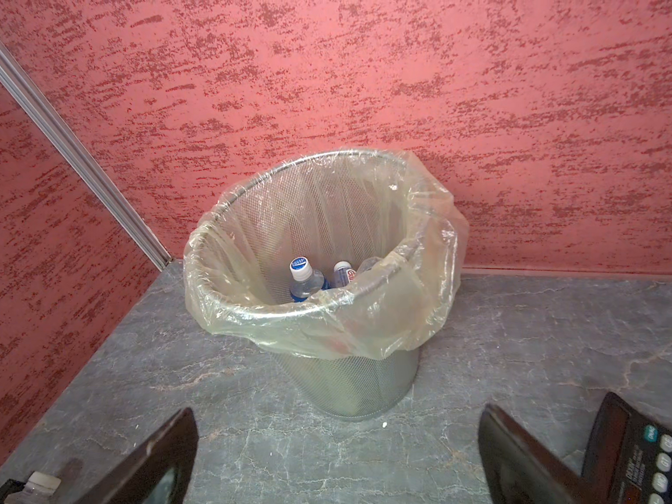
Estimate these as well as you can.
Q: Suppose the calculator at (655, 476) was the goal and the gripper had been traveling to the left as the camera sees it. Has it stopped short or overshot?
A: Overshot.
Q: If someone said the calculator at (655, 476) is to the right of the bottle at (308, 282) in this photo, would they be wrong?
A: No.
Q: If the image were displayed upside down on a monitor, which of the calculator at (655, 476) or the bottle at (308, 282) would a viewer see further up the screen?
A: The calculator.
